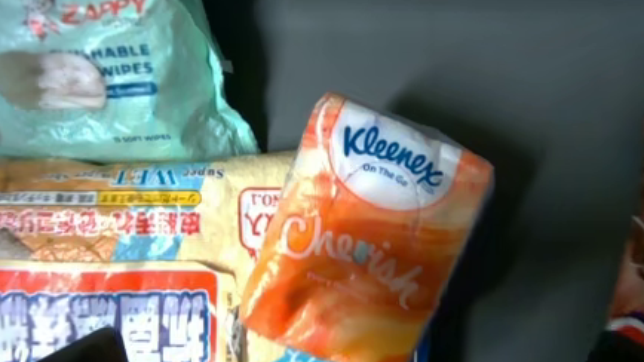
Moving the green wipes pack located at <69, 52> over to the orange Kleenex tissue pack located at <388, 189> requires a horizontal shift in the frame to the right.
In this shot, the vertical image direction of the green wipes pack located at <69, 52> with respect to the orange Kleenex tissue pack located at <388, 189> is up.
